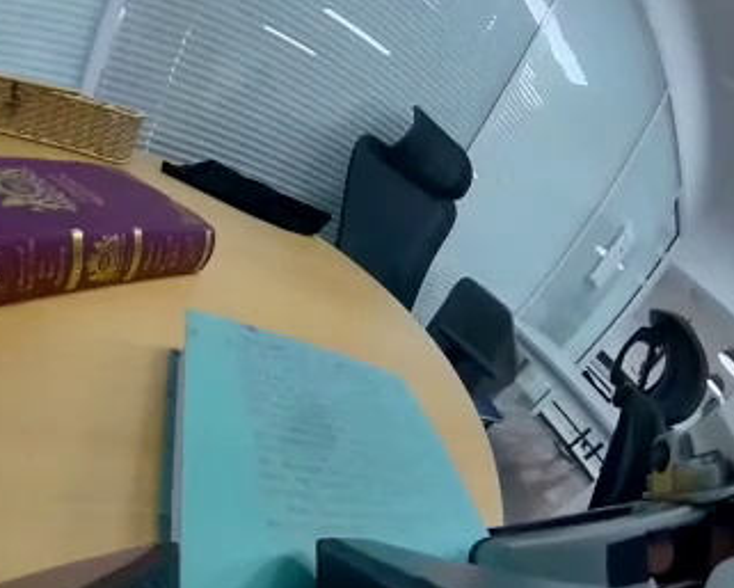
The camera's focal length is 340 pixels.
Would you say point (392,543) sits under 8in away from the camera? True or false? True
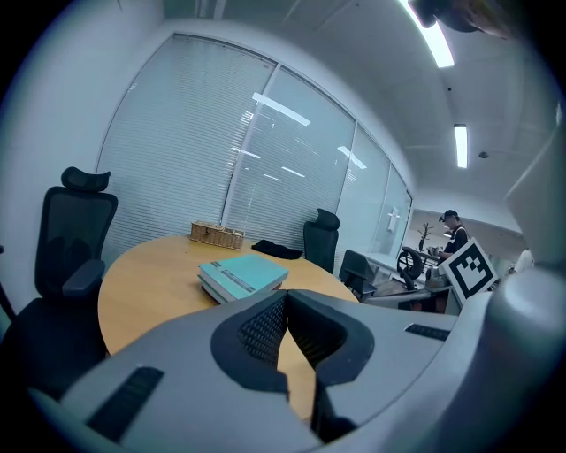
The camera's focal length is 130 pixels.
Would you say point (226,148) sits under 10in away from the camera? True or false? False
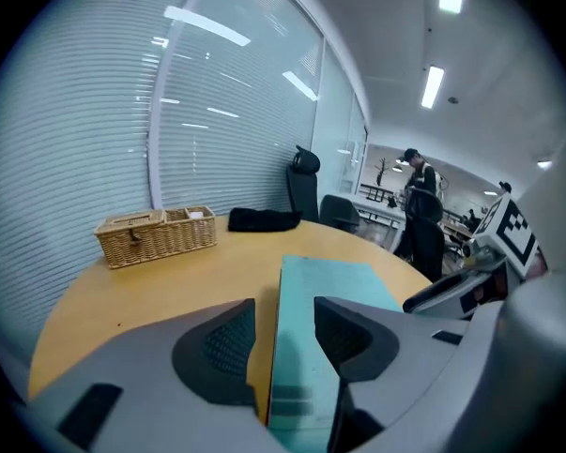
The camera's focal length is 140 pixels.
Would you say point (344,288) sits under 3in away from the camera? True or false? False
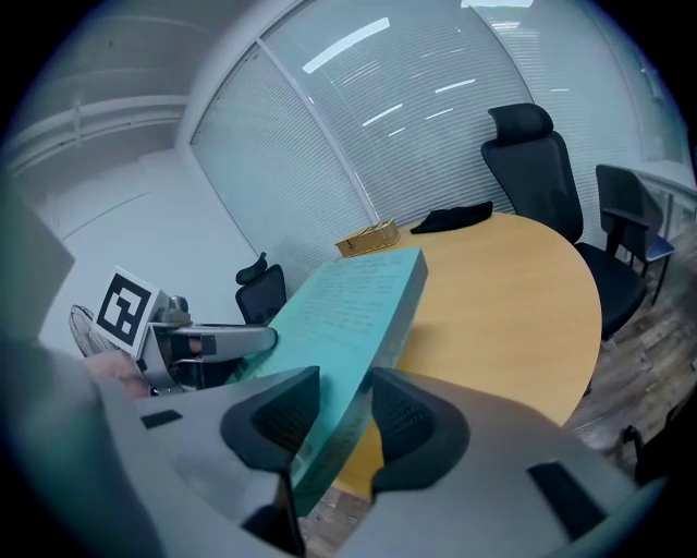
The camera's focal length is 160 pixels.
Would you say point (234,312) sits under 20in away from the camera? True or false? False
